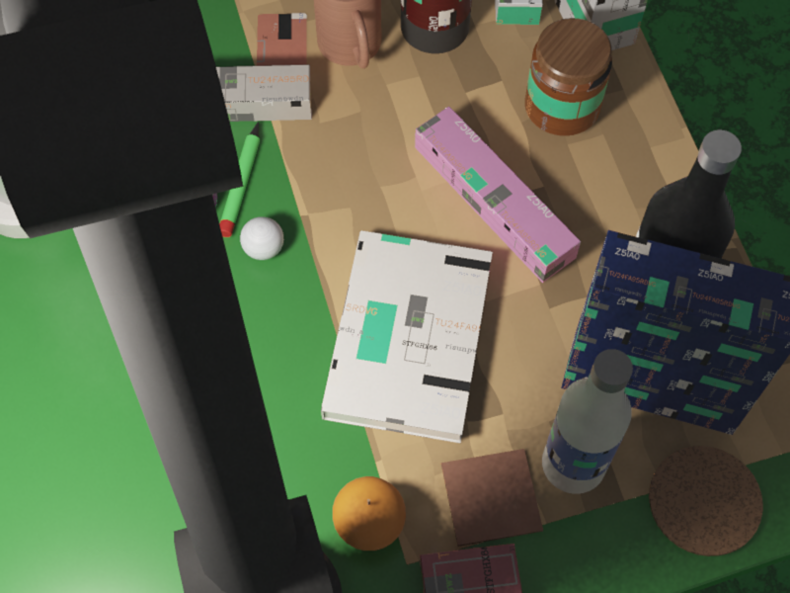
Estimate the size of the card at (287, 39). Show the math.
Physical size ~ 5.4 cm
Endpoints: (257, 39), (306, 39)
Size in pixels = 306 - 257 = 49 px
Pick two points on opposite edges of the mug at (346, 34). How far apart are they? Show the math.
Physical size ~ 6.8 cm
Endpoints: (316, 34), (380, 34)
Size in pixels = 380 - 316 = 64 px
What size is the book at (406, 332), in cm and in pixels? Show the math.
Physical size ~ 19.5 cm
Endpoints: (390, 430), (421, 241)
Size in pixels = sqrt((421 - 390)**2 + (430 - 241)**2) = 192 px
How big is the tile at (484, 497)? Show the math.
Physical size ~ 7.9 cm
Endpoints: (449, 504), (534, 489)
Size in pixels = sqrt((534 - 449)**2 + (504 - 489)**2) = 86 px
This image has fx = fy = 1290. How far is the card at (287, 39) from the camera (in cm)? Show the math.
Depth = focal length * physical size / size in pixels = 1290 * 5.4 / 49 = 142.2 cm
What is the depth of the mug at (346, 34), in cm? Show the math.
Depth = focal length * physical size / size in pixels = 1290 * 6.8 / 64 = 137.1 cm
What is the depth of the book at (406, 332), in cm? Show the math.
Depth = focal length * physical size / size in pixels = 1290 * 19.5 / 192 = 131.0 cm
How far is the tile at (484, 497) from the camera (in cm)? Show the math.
Depth = focal length * physical size / size in pixels = 1290 * 7.9 / 86 = 118.5 cm
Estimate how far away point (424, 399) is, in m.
1.201
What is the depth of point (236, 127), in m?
1.360
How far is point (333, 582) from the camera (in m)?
1.116
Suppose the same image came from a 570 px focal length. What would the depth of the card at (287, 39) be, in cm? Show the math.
Depth = focal length * physical size / size in pixels = 570 * 5.4 / 49 = 62.8 cm
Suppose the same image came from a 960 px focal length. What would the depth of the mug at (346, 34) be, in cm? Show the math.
Depth = focal length * physical size / size in pixels = 960 * 6.8 / 64 = 102.0 cm
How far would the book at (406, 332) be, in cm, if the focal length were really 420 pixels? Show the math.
Depth = focal length * physical size / size in pixels = 420 * 19.5 / 192 = 42.7 cm
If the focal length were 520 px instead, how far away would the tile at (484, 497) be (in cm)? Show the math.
Depth = focal length * physical size / size in pixels = 520 * 7.9 / 86 = 47.8 cm
